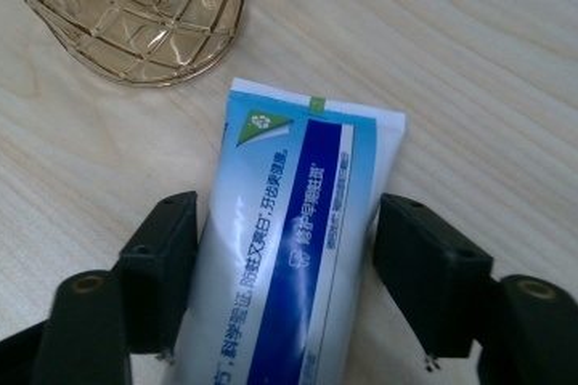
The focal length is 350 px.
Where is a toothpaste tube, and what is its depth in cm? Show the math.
Position in the image: (309, 149)
Opposite edges: (204, 230), (360, 265)
Size in the image = √((360 - 204)² + (265 - 230)²) = 160 px
Actual size ≈ 3.9 cm
Depth = focal length · actual size / size in the image = 350 · 3.9 / 160 = 8.5 cm
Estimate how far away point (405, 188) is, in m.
0.114
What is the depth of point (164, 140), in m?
0.119
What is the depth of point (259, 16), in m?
0.133
